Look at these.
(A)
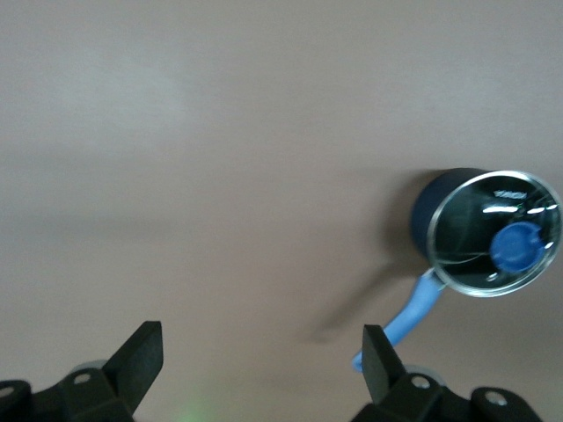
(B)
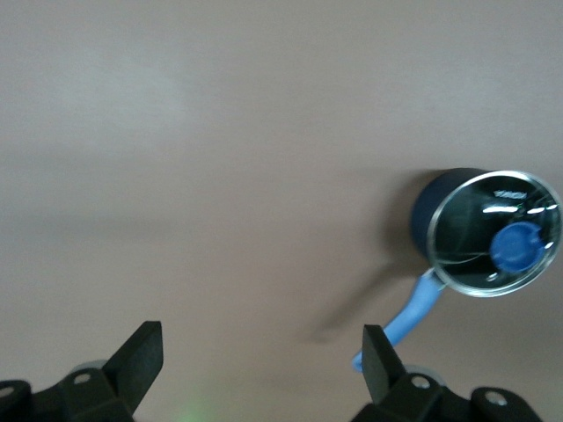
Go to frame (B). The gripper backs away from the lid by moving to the left.
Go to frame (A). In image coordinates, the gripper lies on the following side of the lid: left.
